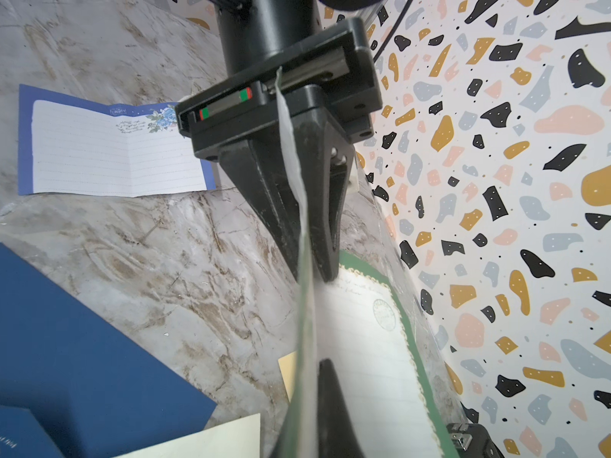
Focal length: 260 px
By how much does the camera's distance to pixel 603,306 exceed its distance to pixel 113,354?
10.3 cm
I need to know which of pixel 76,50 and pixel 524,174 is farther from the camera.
pixel 524,174
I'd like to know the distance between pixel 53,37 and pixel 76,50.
2.2 cm
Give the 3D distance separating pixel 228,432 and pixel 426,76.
63.3 cm
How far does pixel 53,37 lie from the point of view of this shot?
32.8 cm
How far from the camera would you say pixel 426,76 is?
52.0 cm
